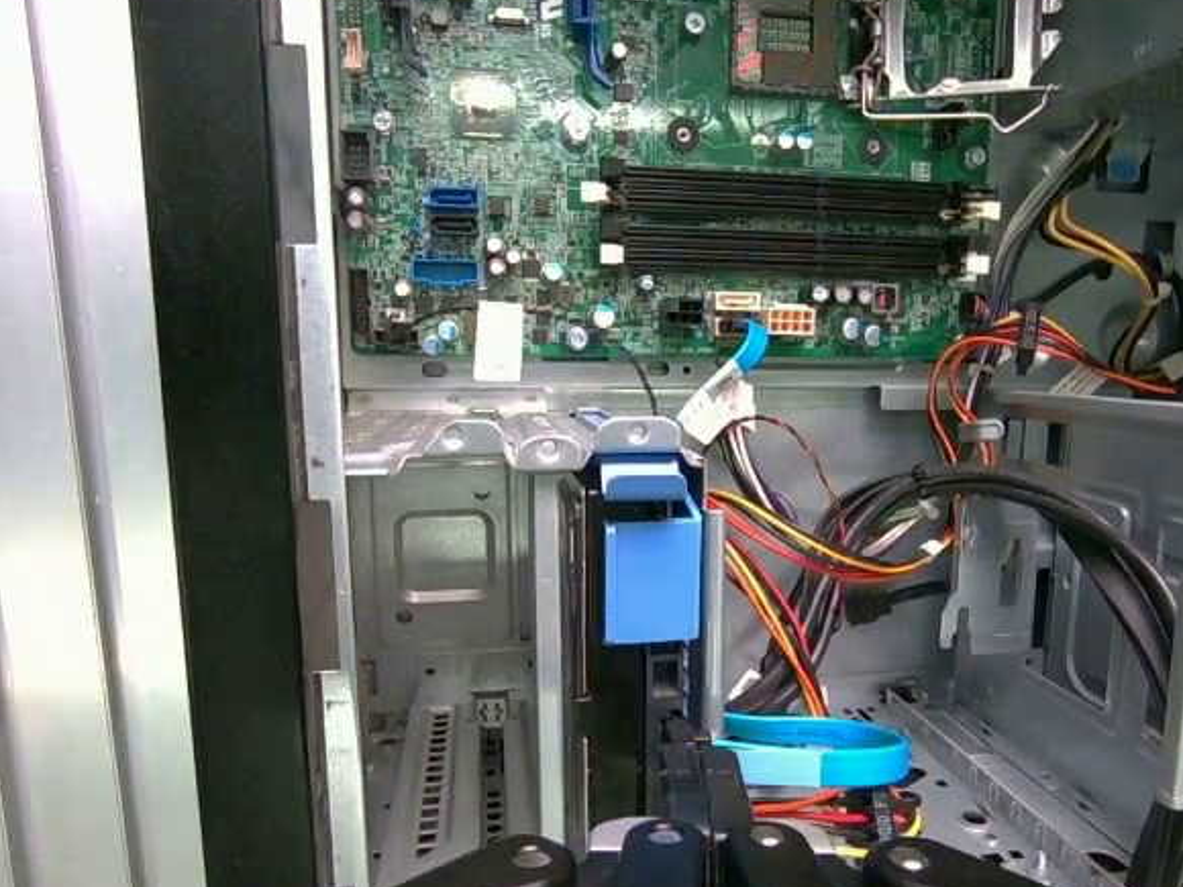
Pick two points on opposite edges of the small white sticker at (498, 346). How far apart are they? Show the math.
True size ≈ 2.3 cm
Edges: (496, 379), (502, 302)
Size in pixels = √((502 − 496)² + (379 − 302)²) = 77 px
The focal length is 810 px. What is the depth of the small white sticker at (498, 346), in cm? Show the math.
Distance from the camera = focal length × true size ÷ size in pixels = 810 × 2.3 ÷ 77 = 24.2 cm
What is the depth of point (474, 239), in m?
0.283
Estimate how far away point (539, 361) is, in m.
0.300
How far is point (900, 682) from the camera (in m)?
0.363
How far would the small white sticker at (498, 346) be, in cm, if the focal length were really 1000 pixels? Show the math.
Distance from the camera = focal length × true size ÷ size in pixels = 1000 × 2.3 ÷ 77 = 29.9 cm
